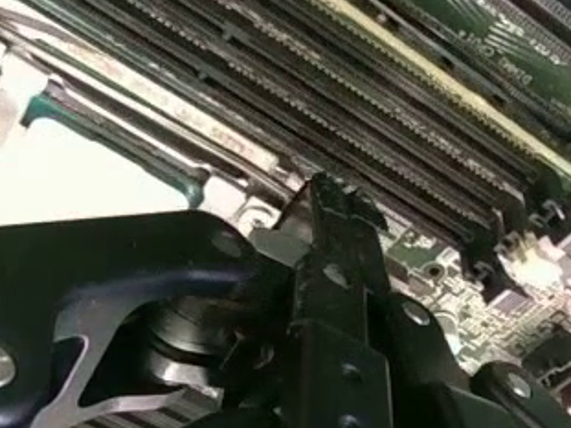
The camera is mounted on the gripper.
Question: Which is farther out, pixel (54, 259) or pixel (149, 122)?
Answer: Pixel (149, 122) is further.

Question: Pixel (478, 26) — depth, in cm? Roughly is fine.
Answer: 14 cm, roughly.

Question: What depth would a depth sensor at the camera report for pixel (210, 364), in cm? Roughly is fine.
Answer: The camera is 11 cm from pixel (210, 364).

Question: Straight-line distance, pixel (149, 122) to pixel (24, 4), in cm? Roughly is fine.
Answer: roughly 3 cm

